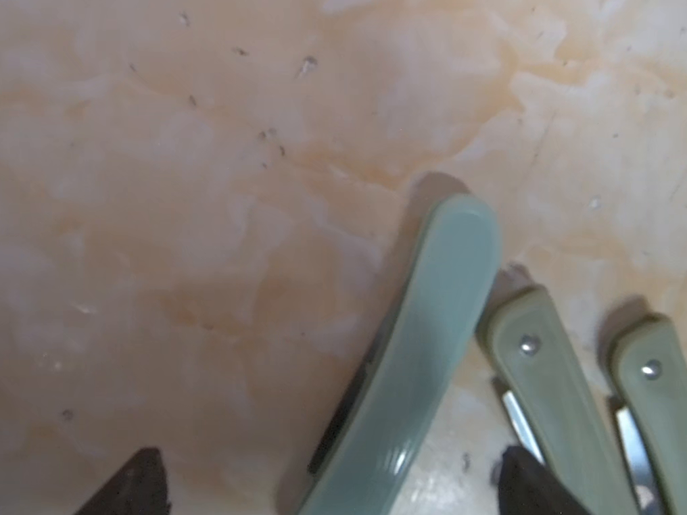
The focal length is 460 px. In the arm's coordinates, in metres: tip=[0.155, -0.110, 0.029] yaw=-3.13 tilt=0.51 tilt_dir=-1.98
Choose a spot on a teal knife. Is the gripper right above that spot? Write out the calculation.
Teal knife: pixel (395, 389)
Spot straight below the gripper: (308, 418)
Gap right in the image ≈ 0.020 m
Gap up in the image ≈ 0.009 m
Image right, in the arm's axes = (cos(yaw), sin(yaw)) = (cos(-3.13), sin(-3.13)) = (-1.000, -0.012)
Image up, in the arm's axes = (-sin(yaw), cos(yaw)) = (0.012, -1.000)
Move = gap right · image right + gap up · image up = 0.020 · (-1.000, -0.012) + 0.009 · (0.012, -1.000) = (-0.020, -0.009) m
New position = tip + move = (0.155, -0.110) + (-0.020, -0.009) = (0.135, -0.119) m
Distance to move = √((-0.020)² + (-0.009)²) = 0.022 m
Lined up (within 0.02 m)? 0.022 ≥ 0.02, so no
